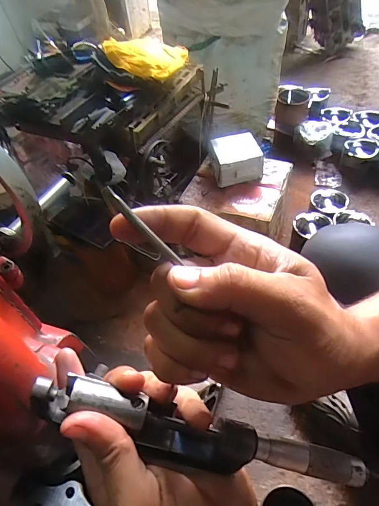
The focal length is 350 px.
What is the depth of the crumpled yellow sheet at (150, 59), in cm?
77.7
